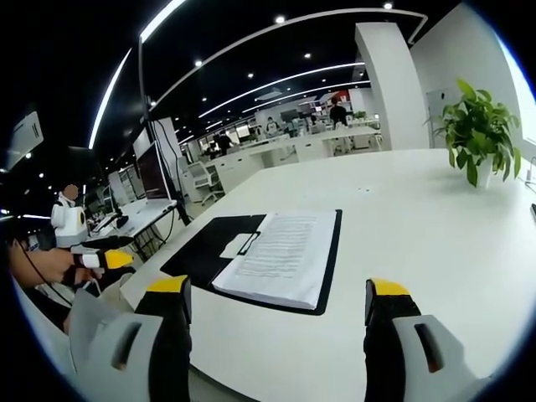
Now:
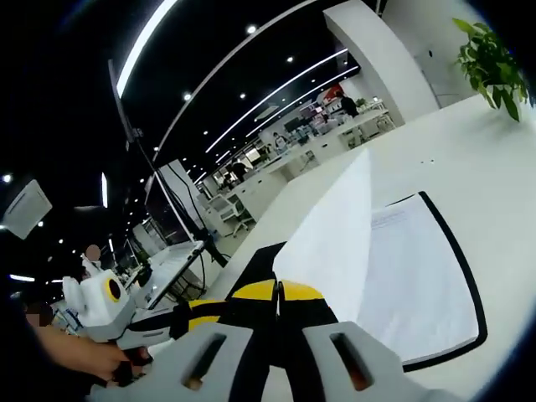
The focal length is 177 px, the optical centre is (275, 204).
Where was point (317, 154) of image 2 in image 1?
[299, 151]
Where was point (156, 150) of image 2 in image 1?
[152, 104]
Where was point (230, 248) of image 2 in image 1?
[196, 213]
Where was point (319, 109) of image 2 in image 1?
[319, 108]
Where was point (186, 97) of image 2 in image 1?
[197, 63]
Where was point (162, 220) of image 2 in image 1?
[149, 176]
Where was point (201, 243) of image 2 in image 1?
[175, 202]
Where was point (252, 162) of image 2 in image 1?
[240, 138]
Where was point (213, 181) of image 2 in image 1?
[198, 146]
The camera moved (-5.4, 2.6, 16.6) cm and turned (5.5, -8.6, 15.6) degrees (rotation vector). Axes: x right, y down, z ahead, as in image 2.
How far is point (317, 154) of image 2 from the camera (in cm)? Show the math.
Match in image 1: (299, 151)
Lens distortion: small
Corrected for the turn = (299, 151) rotated by (-5.5, 8.6, -15.6) degrees = (312, 160)
Parallax in y = 160 − 154 = 6 px, too small to triangulate
Depth ≈ 227.0 cm
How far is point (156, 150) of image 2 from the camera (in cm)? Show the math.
Match in image 1: (152, 104)
Lens distortion: too large to triangulate
Depth ≈ 311.7 cm
